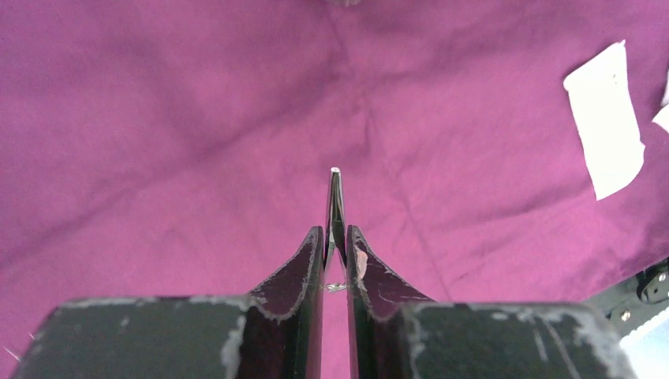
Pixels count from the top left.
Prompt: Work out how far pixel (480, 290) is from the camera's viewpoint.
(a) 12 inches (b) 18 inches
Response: a

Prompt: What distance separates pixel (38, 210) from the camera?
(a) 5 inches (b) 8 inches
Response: b

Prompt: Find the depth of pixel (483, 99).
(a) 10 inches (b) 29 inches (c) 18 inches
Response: a

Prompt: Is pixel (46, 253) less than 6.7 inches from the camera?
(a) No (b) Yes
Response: a

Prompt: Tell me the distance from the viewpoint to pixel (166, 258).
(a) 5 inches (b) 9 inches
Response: b

